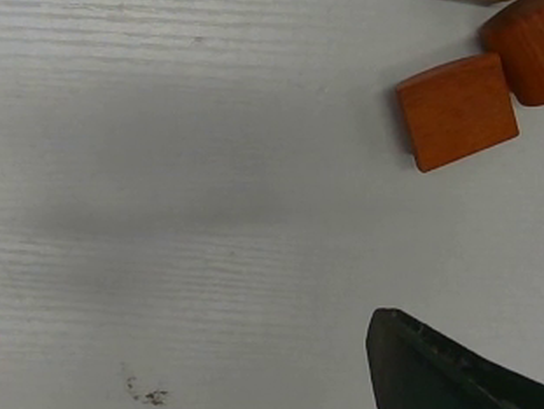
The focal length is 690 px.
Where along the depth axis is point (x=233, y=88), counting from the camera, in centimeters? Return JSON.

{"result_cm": 23.5}

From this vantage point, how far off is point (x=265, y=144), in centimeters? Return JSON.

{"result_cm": 24.0}

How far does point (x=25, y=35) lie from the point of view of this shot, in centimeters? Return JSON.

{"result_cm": 21.8}

